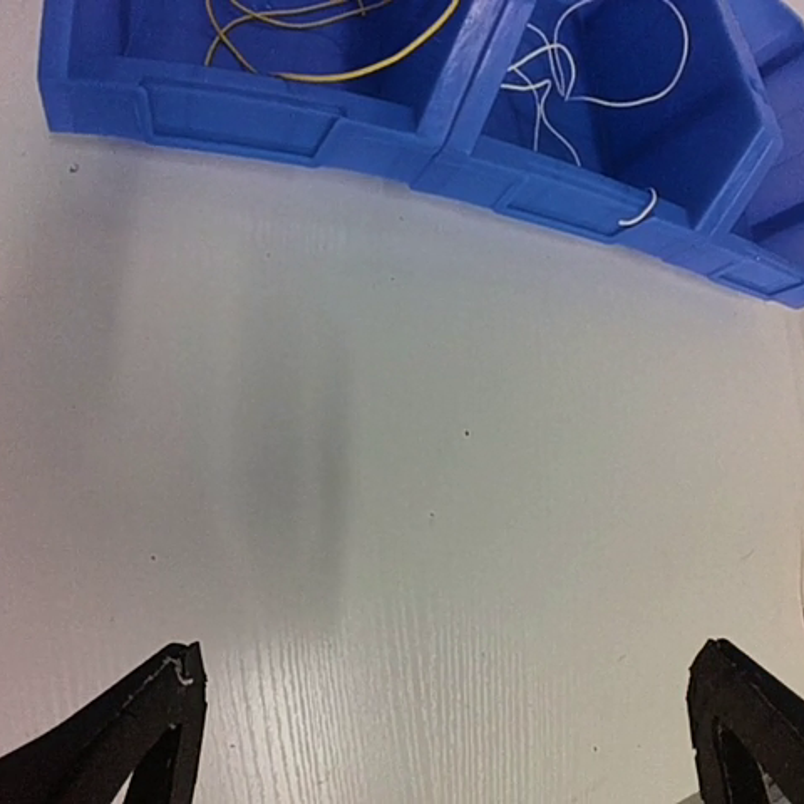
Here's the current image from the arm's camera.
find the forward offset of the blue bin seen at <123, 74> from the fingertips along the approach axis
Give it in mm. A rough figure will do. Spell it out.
One hundred twenty-two millimetres
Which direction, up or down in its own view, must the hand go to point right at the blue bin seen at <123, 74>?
Up
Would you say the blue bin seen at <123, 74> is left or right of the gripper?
Left
